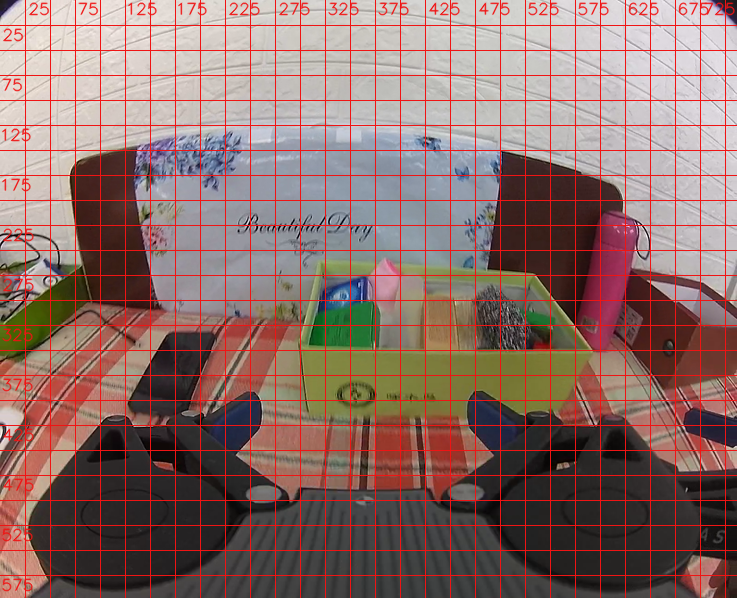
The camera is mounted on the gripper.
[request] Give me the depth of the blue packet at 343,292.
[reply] Roughly 38 cm.
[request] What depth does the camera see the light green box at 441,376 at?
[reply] 29 cm, roughly.
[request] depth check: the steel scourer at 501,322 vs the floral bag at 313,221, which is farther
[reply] I'd go with the floral bag.
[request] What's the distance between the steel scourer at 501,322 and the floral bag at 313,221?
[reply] About 25 cm apart.
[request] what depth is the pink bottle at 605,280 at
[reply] That's 38 cm.
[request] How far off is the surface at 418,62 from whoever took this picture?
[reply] Close to 33 cm.
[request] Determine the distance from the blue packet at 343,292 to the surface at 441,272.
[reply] The distance is about 12 cm.
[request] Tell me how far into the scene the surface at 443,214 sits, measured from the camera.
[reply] Roughly 40 cm.
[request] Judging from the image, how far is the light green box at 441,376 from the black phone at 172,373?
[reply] roughly 29 cm
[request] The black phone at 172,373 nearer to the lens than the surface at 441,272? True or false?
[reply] true
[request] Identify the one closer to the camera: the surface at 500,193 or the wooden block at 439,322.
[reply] That's the wooden block at 439,322.
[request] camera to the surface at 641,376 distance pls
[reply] Around 36 cm.
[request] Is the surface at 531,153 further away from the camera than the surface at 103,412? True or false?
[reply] true
